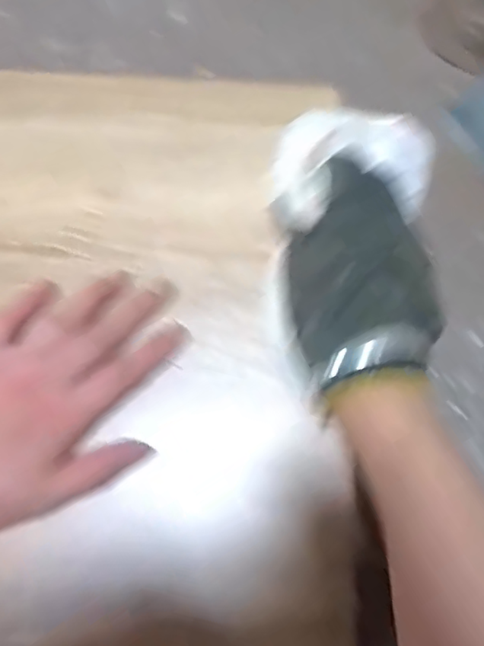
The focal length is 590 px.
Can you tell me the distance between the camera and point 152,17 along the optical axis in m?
0.513

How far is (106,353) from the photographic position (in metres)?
0.330

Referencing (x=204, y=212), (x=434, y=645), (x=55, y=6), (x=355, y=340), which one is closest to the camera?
(x=434, y=645)

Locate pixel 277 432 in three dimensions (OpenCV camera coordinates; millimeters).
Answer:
(20, 59, 332)

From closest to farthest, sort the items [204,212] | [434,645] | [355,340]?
[434,645] < [355,340] < [204,212]

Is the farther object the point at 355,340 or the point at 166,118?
the point at 166,118

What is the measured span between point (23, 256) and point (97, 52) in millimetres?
246

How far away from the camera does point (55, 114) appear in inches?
15.30

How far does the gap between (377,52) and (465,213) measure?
6.28 inches

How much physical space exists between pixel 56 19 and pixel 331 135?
30.0 cm

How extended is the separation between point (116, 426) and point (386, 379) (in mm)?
148

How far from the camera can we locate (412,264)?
0.296 metres

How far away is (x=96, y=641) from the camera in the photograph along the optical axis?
31.1 centimetres

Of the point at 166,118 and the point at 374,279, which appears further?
the point at 166,118

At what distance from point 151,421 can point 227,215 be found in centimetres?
12.9

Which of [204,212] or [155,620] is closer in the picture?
[155,620]

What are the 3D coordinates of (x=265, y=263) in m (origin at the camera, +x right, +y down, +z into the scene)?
(0.014, -0.036, 0.350)

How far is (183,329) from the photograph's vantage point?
34.4cm

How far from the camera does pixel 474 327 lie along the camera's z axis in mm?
418

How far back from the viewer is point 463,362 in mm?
412

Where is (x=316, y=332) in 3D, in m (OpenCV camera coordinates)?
(0.038, 0.004, 0.297)

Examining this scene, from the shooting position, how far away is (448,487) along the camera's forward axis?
0.826ft

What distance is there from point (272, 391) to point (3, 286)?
168 mm
